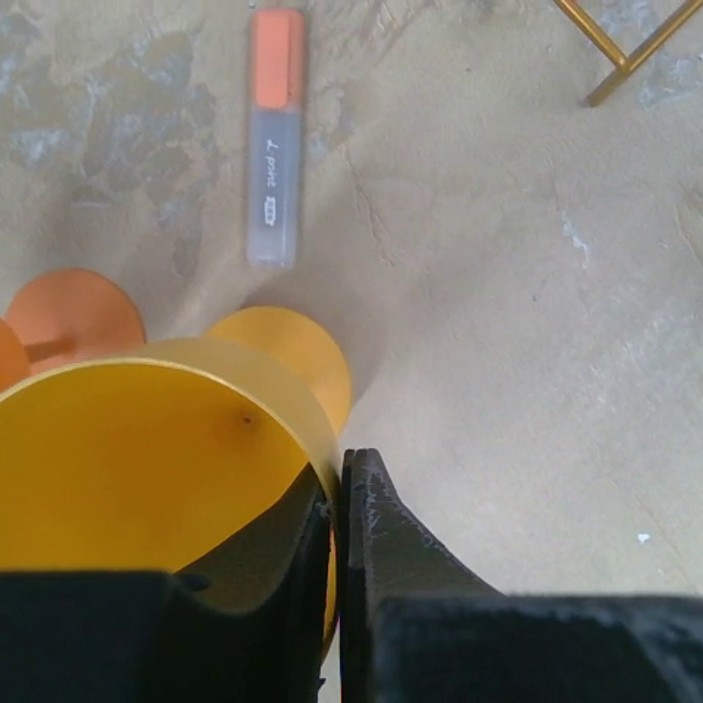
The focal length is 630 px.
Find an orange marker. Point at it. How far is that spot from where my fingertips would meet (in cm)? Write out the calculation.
Where the fingertips would meet: pixel (351, 464), depth ≈ 14.8 cm
Orange marker: pixel (277, 30), depth ≈ 28.0 cm
Forward = object depth - fingertip depth = 28.0 - 14.8 = 13.2 cm
Right of the fingertips ≈ -4.0 cm
Down from the fingertips ≈ -17.1 cm
Straight-line distance = √(forward² + right² + down²) = √(13.2² + (-4.0)² + (-17.1)²) = 22.0 cm
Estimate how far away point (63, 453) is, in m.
0.147
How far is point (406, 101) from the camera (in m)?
0.299
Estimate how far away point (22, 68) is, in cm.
30.1
